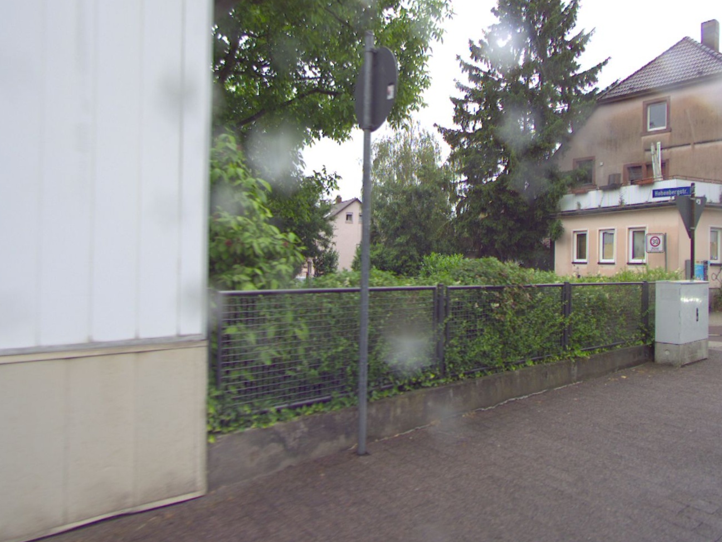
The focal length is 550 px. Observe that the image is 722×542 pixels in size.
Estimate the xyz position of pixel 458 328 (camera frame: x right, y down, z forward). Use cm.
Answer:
(90, 51, 520)

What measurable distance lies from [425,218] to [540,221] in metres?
15.1

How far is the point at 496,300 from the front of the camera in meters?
5.59

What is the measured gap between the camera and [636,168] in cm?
2754

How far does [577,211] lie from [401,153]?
22.8 meters

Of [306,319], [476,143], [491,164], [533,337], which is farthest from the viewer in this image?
[476,143]

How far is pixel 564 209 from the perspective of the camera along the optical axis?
25.9 metres

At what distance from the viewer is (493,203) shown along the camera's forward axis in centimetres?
2712

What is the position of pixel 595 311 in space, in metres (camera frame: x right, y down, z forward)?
(2.96, 0.49, 7.14)

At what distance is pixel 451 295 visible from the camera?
506cm

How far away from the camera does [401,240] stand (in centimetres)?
4114

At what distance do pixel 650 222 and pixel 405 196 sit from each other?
77.2ft

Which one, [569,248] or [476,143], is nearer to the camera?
[569,248]

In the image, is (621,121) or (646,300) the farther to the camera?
(621,121)

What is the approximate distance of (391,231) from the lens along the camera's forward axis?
42.8 metres

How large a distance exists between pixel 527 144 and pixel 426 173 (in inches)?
637

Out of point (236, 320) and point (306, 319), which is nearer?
point (306, 319)

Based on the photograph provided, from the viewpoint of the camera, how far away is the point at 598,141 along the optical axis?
2883cm

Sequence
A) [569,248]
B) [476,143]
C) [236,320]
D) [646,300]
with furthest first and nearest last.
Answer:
[476,143], [569,248], [646,300], [236,320]

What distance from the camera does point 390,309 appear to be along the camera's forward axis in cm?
474

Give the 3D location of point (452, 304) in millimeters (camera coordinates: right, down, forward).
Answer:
(839, 293, 5180)

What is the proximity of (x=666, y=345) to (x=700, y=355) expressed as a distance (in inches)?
24.0

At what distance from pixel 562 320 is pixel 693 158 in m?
23.6
